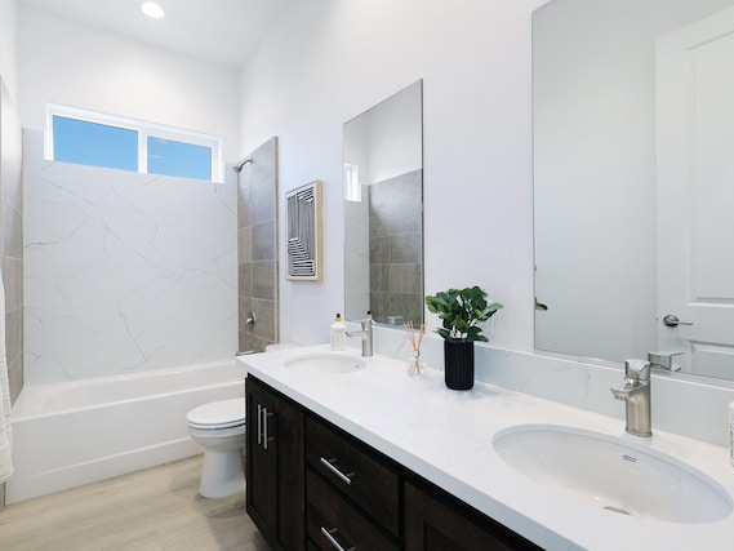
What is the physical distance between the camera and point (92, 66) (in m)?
2.96

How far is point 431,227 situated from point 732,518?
1195 millimetres

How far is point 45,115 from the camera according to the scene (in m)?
2.80

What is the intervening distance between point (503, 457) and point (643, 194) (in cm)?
77

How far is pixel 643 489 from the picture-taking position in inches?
32.6

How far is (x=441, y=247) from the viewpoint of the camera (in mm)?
1550

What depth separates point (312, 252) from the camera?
239cm

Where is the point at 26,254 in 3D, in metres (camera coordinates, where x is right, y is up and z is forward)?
(-2.43, 0.15, 2.75)

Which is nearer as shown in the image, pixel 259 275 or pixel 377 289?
pixel 377 289

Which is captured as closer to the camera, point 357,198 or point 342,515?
point 342,515

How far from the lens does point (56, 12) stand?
9.18 ft

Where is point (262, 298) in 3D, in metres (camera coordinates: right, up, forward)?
(-0.85, -0.19, 3.10)

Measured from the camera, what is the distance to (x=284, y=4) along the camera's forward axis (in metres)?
2.72

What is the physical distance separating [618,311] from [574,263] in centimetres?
18

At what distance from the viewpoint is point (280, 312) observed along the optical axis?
2.85 m

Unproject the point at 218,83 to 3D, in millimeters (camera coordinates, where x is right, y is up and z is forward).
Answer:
(-1363, 1769, 3519)

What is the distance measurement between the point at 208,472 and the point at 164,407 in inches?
27.1

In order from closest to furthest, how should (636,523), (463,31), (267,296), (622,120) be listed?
(636,523), (622,120), (463,31), (267,296)

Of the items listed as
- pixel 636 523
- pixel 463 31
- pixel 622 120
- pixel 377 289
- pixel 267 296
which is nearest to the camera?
pixel 636 523

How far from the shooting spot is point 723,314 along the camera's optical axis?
0.86 meters

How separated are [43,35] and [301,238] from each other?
242 centimetres

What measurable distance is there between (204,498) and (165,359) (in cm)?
147

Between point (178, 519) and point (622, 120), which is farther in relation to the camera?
point (178, 519)
